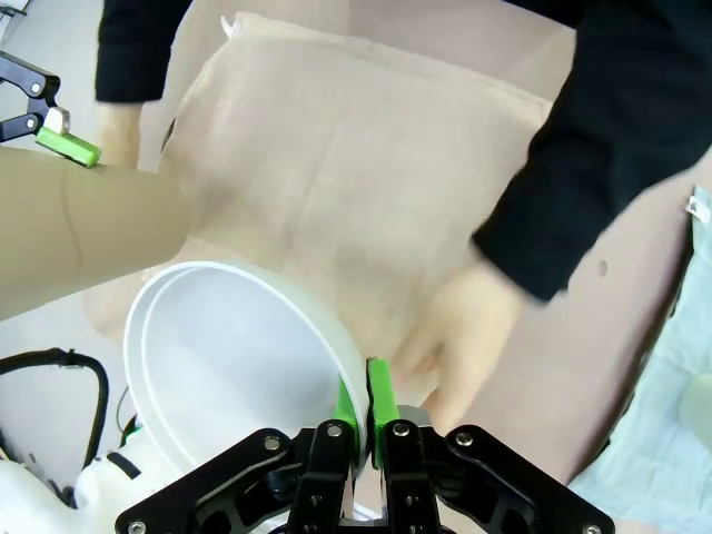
[request] how far away is the black sleeve at 601,167 from the camera in this shot
Measure in inches. Leave out the unit.
[reply] 8.4
[request] How much more depth does pixel 530,320 have than the white bowl at 234,356 (inches)? Leave out the unit.
[reply] 8.3
[request] Find the distance between pixel 368,82 and the camera. Measure in inches. Leave out the unit.
[reply] 15.7
[request] So how far away from us is pixel 593,347 in this picture (inches)? Leave out the unit.
[reply] 14.2
[request] what depth is pixel 378,71 at
Measure in inches. Leave out the unit.
[reply] 15.6
